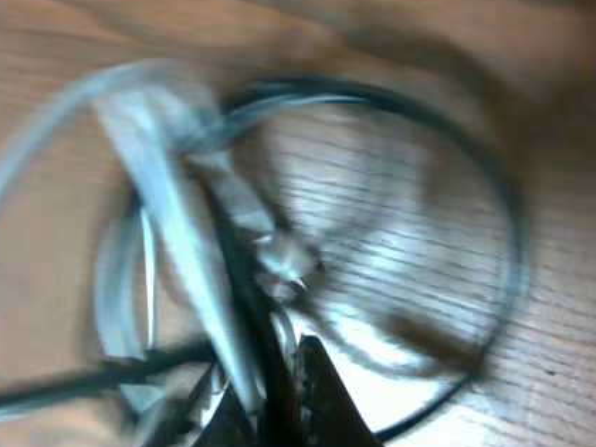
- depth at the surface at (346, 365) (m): 0.155
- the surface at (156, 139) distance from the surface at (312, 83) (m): 0.062
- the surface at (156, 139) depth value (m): 0.160
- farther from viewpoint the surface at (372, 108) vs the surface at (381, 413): surface at (381, 413)
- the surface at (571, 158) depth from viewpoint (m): 0.113
